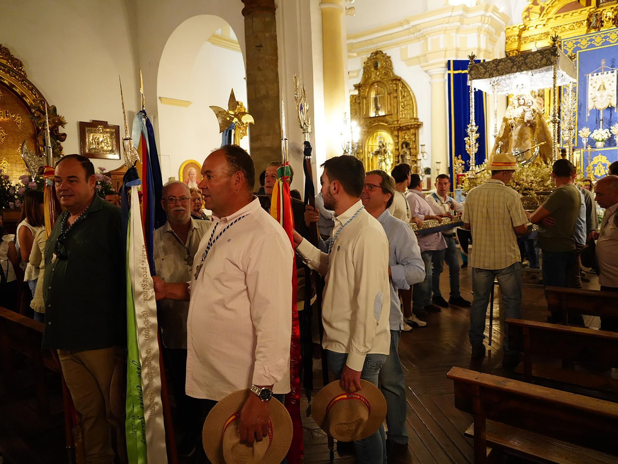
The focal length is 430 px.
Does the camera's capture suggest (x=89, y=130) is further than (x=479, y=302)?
Yes

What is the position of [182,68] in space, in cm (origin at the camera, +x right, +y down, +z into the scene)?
(-279, -361, 948)

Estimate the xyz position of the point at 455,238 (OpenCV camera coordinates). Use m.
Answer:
(2.11, 0.09, 6.15)

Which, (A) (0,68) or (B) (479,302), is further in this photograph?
(A) (0,68)

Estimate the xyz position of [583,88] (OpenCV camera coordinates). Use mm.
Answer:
(9310, -4862, 14458)

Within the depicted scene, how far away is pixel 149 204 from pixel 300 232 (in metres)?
1.60

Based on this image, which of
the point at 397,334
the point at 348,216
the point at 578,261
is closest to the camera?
the point at 348,216

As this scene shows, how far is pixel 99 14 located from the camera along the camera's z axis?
29.2 feet

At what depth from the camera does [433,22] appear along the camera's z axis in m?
13.0

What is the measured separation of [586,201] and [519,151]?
4960 mm

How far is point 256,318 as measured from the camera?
5.46 ft

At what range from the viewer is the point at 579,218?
4953 mm

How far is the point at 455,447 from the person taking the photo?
8.45 feet

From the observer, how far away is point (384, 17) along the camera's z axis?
1447cm

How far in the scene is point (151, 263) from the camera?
2163 mm

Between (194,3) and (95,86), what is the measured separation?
270 cm

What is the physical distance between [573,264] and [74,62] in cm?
929

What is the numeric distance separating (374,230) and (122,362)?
1.54 meters

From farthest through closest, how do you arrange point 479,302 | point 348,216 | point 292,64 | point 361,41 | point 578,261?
point 361,41, point 292,64, point 578,261, point 479,302, point 348,216

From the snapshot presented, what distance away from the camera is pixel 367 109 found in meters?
15.2

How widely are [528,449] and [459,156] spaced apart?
39.6 feet

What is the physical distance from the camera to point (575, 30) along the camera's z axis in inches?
566
